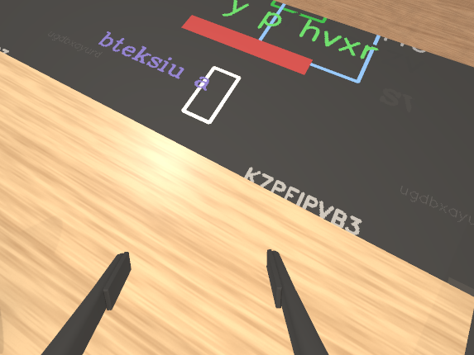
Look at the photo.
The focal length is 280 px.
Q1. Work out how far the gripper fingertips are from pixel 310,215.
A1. Around 14 cm, I'd say.

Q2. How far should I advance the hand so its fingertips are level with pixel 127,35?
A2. 25 cm.

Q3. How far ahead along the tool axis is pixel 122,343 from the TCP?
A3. Roughly 6 cm ahead of the tips.

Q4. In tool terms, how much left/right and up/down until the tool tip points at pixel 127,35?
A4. 9 cm left and 10 cm up should do it.

